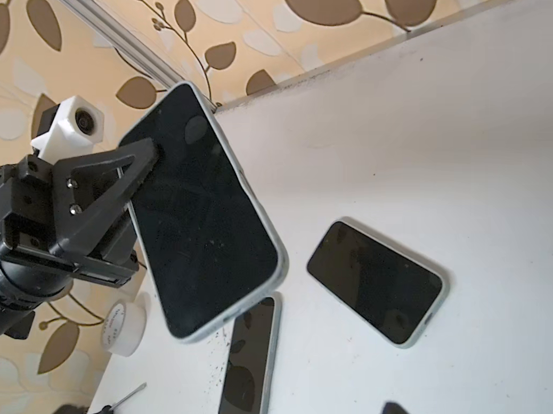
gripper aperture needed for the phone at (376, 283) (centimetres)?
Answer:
7.7 centimetres, roughly.
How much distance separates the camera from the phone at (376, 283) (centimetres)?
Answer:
Its depth is about 36.2 centimetres.
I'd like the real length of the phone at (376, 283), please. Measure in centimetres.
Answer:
around 14.5 centimetres
